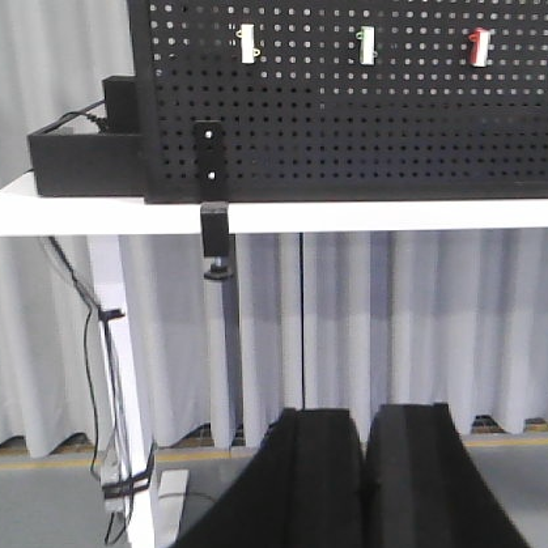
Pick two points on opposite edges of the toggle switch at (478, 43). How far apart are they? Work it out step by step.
Actual span ~ 3.9 cm
Opposite edges: (476, 65), (480, 28)
Span in pixels = sqrt((480 - 476)**2 + (65 - 28)**2) = 37 px
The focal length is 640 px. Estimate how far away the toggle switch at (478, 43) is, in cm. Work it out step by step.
Distance from the camera = focal length * actual span / span in pixels = 640 * 3.9 / 37 = 67.5 cm
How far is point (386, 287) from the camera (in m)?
1.566
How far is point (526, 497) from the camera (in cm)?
154.7
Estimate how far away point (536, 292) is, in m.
1.624
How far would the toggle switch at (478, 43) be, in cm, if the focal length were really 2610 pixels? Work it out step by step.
Distance from the camera = focal length * actual span / span in pixels = 2610 * 3.9 / 37 = 275.1 cm
